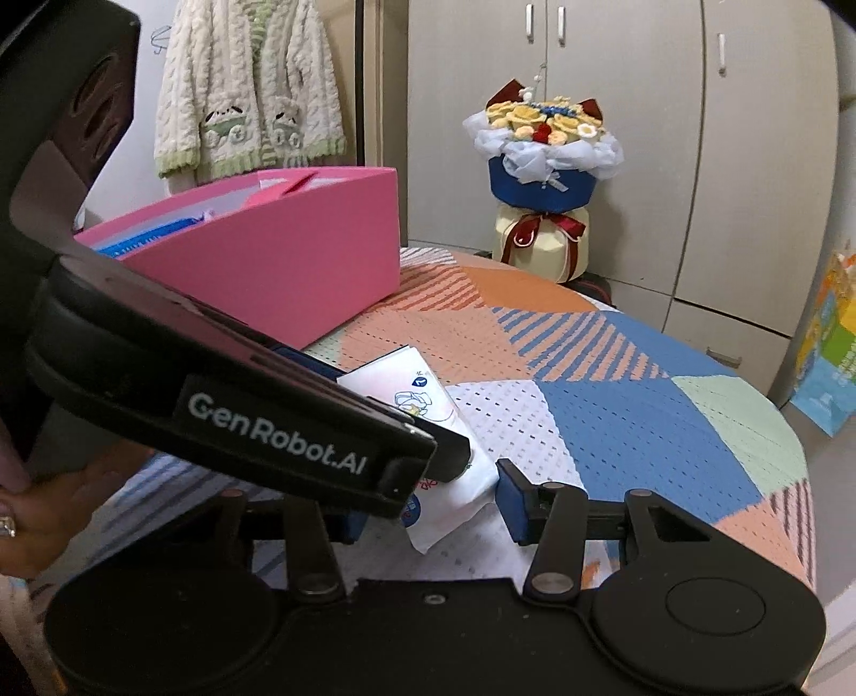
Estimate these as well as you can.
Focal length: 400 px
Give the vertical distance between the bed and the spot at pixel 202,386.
0.105 m
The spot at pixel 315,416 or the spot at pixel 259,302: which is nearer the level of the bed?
the spot at pixel 259,302
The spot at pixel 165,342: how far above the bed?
0.113 m
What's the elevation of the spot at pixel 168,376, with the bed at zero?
0.108 m
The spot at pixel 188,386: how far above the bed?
0.106 m
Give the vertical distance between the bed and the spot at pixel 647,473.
0.000 m
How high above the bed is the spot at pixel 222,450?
0.094 m
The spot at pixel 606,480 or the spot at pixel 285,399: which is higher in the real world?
the spot at pixel 285,399
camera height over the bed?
0.139 m
